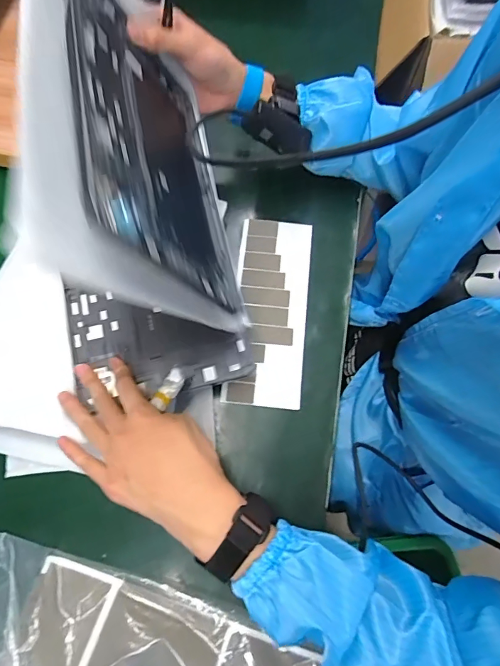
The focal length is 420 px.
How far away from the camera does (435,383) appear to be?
0.365 metres

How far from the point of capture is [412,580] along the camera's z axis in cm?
31.6

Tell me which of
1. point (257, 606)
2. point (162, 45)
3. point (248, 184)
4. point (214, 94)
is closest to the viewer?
point (257, 606)

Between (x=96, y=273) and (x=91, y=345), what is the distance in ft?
0.601

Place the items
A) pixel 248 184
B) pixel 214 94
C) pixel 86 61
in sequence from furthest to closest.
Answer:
pixel 248 184 > pixel 214 94 > pixel 86 61

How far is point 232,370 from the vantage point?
1.335 ft

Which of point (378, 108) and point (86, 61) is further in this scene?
point (378, 108)

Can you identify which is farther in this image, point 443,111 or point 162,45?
point 162,45

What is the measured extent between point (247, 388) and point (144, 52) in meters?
0.322

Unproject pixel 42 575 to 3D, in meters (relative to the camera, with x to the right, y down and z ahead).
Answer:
(-0.185, 0.216, 0.372)

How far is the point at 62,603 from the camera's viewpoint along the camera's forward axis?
1.165 feet

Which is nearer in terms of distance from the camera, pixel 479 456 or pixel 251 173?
pixel 479 456

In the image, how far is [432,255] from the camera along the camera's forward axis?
0.315 metres

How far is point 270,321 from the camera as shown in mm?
459

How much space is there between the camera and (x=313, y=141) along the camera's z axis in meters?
0.443

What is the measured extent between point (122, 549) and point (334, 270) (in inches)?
14.08

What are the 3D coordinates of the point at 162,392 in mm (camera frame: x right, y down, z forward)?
(-75, 51, 360)

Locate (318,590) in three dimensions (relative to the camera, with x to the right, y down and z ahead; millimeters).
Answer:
(47, 175, 285)

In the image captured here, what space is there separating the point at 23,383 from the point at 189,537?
216 millimetres

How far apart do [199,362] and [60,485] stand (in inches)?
7.22

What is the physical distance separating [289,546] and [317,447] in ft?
0.423

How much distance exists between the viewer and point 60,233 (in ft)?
0.743

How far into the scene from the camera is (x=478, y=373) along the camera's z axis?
1.007 feet
